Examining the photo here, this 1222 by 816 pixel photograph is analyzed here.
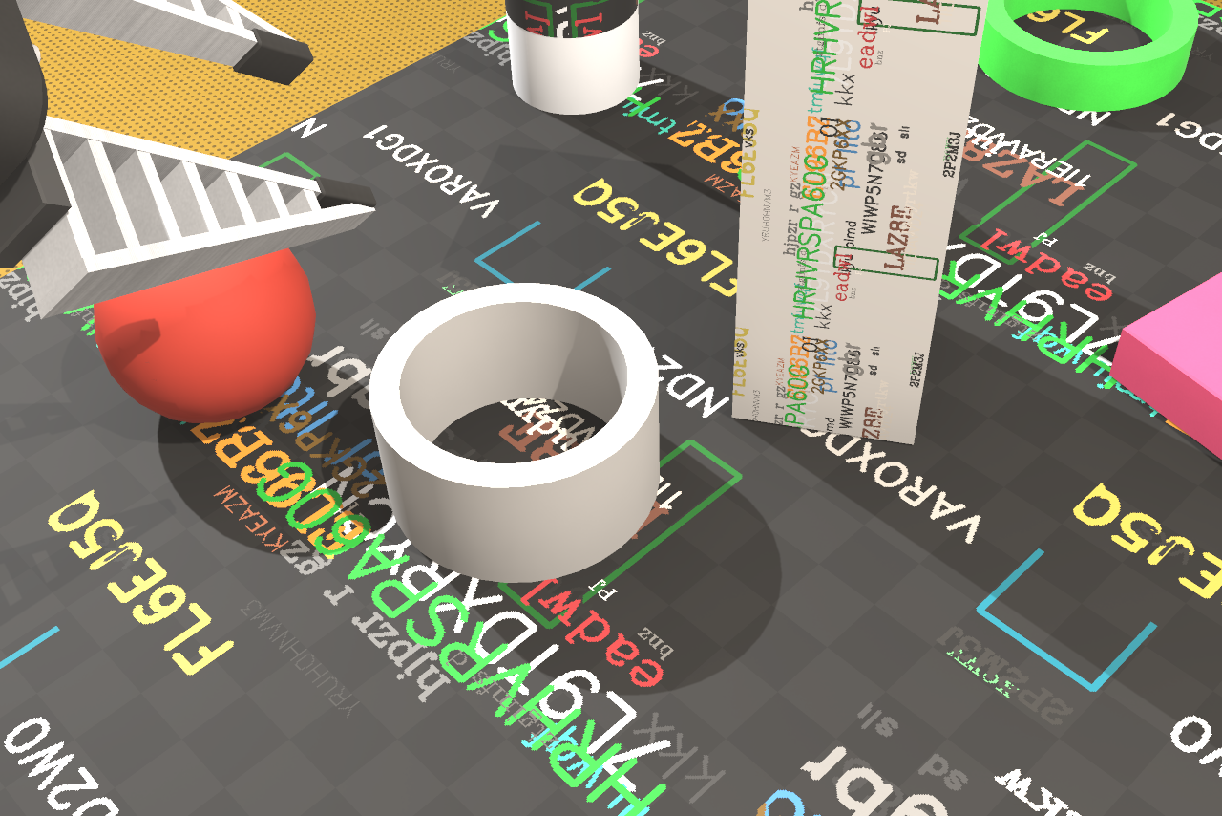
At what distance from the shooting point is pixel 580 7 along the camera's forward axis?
0.641m

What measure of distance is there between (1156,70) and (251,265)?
407 mm

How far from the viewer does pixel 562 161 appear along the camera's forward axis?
0.656 meters

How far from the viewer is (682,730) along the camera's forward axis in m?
0.453

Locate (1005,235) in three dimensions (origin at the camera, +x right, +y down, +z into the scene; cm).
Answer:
(16.2, -7.1, 61.1)

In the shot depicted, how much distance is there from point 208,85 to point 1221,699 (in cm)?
156.2

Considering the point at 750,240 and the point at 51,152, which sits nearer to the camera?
the point at 51,152

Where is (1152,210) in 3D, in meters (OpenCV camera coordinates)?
(0.226, -0.082, 0.619)

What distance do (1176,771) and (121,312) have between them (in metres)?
0.367

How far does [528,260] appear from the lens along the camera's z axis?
2.000 feet

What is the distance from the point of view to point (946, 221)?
1.504ft

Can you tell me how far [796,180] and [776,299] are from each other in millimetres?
50

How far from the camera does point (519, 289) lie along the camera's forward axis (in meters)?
0.525

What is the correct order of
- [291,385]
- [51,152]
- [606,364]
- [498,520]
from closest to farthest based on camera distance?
[51,152], [498,520], [606,364], [291,385]

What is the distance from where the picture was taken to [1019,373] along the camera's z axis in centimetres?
55.5

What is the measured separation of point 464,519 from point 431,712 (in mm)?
61

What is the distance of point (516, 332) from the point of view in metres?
0.530

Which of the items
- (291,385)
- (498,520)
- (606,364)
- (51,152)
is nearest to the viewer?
(51,152)

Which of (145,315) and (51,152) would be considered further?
(145,315)

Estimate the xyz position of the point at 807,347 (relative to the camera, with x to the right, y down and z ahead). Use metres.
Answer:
(0.067, -0.021, 0.510)

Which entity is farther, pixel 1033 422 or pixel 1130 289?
pixel 1130 289

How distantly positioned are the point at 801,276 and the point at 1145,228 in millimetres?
202

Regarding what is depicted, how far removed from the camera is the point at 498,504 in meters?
0.466
